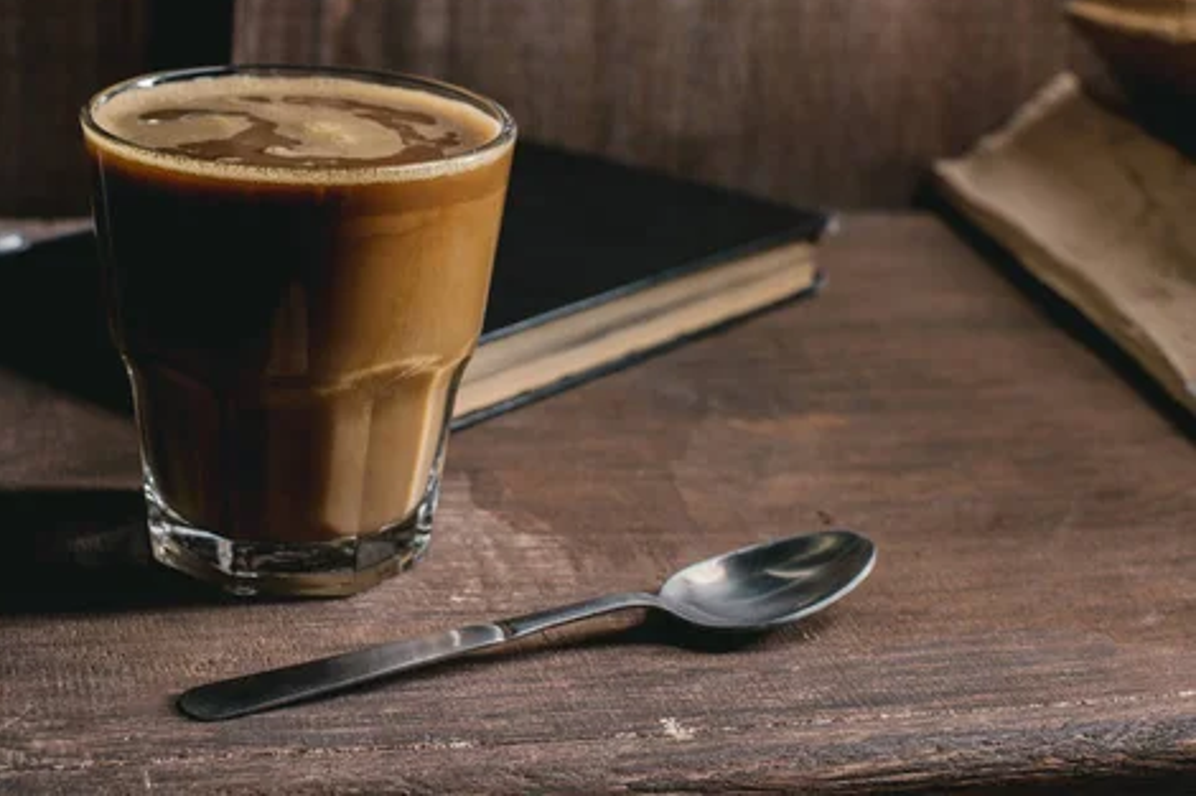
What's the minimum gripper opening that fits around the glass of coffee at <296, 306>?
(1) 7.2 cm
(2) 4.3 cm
1
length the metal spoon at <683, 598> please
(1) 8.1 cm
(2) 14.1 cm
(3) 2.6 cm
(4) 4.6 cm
2
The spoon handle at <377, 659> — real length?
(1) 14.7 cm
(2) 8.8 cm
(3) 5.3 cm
2
